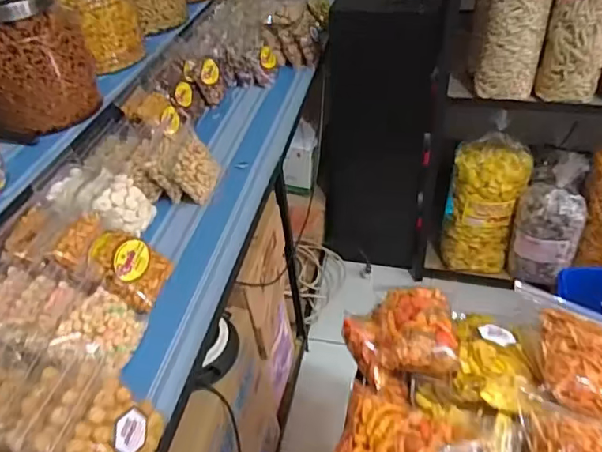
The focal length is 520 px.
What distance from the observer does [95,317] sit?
0.82 metres

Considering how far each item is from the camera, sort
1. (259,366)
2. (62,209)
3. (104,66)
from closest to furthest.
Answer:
(62,209)
(259,366)
(104,66)

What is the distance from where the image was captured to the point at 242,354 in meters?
1.12

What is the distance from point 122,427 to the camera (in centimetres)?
67.4

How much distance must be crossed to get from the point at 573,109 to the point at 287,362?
1.21m

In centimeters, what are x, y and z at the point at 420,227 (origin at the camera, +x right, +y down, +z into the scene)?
(44.2, 0.4, 191.4)

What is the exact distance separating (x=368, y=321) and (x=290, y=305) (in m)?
0.75

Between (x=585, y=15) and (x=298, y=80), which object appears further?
(x=298, y=80)

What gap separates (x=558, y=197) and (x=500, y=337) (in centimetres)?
98.5

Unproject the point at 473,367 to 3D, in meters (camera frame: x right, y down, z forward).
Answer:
(0.259, 0.211, 0.777)

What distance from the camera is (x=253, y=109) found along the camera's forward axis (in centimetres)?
150.9

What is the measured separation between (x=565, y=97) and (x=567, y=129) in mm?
337

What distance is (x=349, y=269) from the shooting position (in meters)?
2.01

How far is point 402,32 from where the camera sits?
159.9cm

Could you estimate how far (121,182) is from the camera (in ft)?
3.60

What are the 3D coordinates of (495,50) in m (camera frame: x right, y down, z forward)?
(0.514, -0.462, 1.369)

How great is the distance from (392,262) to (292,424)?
28.00 inches

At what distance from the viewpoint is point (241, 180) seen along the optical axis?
1237mm

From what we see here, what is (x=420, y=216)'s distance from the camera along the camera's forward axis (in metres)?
1.90

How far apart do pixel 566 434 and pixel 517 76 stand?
1.01 meters

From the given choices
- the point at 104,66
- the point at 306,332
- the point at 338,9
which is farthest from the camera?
the point at 306,332

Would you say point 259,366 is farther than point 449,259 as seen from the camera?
No

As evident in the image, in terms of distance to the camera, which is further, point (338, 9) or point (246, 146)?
point (338, 9)
